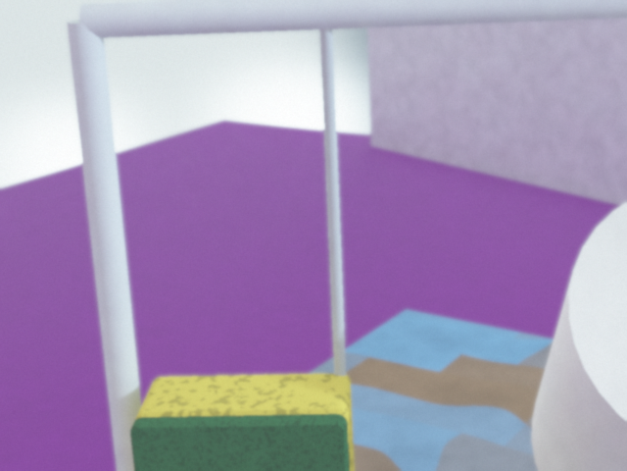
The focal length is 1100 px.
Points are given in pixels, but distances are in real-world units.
How distant is the spot at column 373, row 42 from the spot at column 316, row 402?
5.25 m.

Guess how far the spot at column 482, row 167 is from the lens.
5.05 m.

Can you see whether the spot at column 320, row 284 or the spot at column 316, row 402 is farther from the camera?
The spot at column 320, row 284.

How far into the scene is the spot at column 577, row 248, counting from the camera?
3.97 m.

What's the distance from my viewpoint to the spot at column 373, row 42?
5.47 m.

